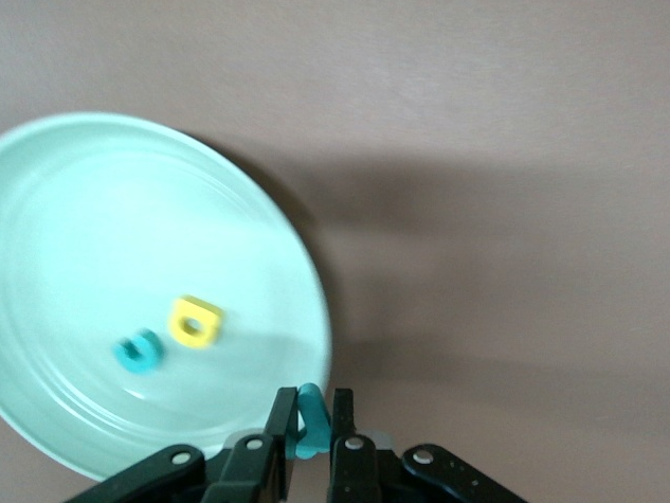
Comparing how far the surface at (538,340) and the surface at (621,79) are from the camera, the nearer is the surface at (621,79).
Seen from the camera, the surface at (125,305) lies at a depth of 0.220 metres.
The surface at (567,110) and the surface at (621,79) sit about 0.023 metres from each other.
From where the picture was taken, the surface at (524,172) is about 0.181 metres away.
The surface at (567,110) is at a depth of 0.172 metres.
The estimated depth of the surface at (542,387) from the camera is 0.206 metres.
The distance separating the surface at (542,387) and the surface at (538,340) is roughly 0.026 metres.
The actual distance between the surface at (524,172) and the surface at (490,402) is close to 0.119 metres.
